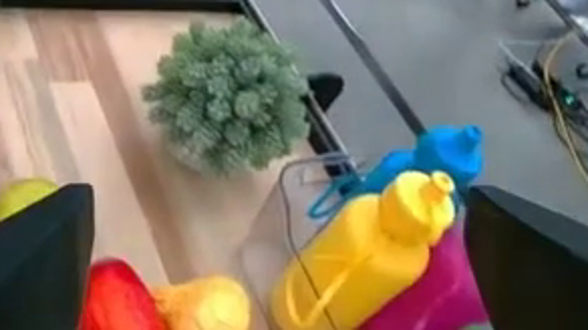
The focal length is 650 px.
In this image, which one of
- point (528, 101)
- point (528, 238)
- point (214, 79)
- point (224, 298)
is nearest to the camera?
point (528, 238)

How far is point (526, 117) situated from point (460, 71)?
33.6 centimetres

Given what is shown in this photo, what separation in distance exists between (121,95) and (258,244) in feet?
0.658

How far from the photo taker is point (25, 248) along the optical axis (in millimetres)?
78

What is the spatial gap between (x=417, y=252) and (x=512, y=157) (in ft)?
7.460

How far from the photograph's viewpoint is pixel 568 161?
2.818 meters

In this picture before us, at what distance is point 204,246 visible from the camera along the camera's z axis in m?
0.583

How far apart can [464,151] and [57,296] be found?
457 millimetres

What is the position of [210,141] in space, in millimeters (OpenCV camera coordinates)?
(-69, -19, 531)

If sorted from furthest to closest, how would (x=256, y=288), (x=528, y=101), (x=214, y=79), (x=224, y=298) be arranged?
(x=528, y=101) → (x=256, y=288) → (x=214, y=79) → (x=224, y=298)

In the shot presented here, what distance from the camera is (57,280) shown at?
3.41 inches

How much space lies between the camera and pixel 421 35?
290.7cm

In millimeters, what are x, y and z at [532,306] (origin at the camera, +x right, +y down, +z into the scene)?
(31, 19, 93)

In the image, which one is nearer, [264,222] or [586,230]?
[586,230]

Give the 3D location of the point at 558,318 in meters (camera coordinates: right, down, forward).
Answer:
(0.033, 0.019, 0.088)

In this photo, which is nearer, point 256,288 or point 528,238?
point 528,238

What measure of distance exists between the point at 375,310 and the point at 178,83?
23.9 cm

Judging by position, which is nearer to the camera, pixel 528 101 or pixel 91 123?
pixel 91 123

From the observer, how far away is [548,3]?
3555 mm

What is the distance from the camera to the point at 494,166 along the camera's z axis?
2530 millimetres

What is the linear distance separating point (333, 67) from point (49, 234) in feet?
7.833

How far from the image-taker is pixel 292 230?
573 mm

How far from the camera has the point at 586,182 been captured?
109.43 inches
